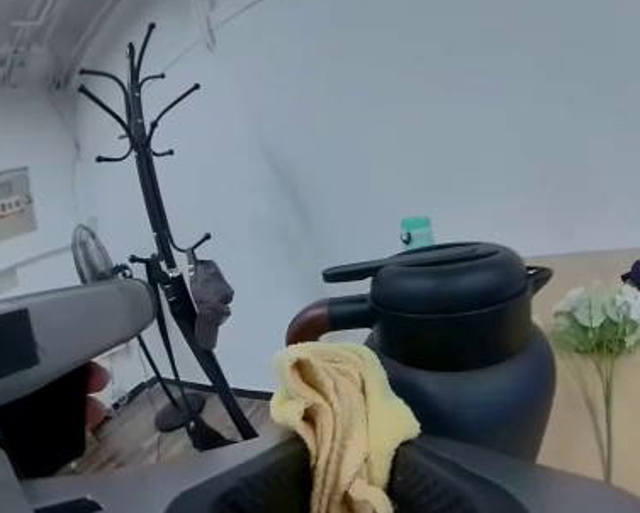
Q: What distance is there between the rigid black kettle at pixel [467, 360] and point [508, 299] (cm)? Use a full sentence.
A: Measured point to point, the rigid black kettle at pixel [467, 360] and point [508, 299] are 3.6 cm apart.
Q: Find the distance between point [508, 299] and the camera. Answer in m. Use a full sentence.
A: Point [508, 299] appears at a camera distance of 0.101 m.
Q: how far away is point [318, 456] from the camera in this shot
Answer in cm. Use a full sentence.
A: From where the picture was taken, point [318, 456] is about 8.0 cm away.
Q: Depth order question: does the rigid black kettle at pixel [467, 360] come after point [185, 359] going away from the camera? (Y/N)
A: N
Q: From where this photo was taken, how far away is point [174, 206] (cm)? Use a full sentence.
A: The range from the camera to point [174, 206] is 153.1 cm.
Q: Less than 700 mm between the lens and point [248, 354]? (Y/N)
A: N
